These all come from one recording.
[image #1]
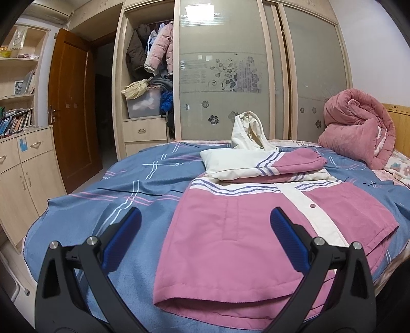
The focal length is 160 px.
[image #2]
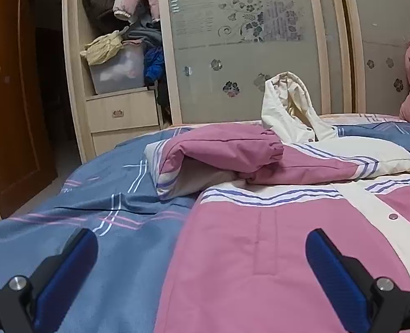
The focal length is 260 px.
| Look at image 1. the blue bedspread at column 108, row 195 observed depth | 14.4 inches. |
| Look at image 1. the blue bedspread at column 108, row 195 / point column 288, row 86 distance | 56.5 inches. |
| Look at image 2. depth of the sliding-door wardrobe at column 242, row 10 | 42.0 inches. |
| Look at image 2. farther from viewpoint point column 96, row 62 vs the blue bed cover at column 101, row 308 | Point column 96, row 62. |
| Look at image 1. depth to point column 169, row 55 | 44.2 inches. |
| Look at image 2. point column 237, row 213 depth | 13.7 inches. |
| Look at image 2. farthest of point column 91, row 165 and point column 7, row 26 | Point column 7, row 26. |
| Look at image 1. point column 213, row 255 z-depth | 7.4 inches. |
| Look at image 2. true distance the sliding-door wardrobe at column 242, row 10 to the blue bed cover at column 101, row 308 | 50.2 inches. |
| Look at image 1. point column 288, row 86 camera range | 43.7 inches. |
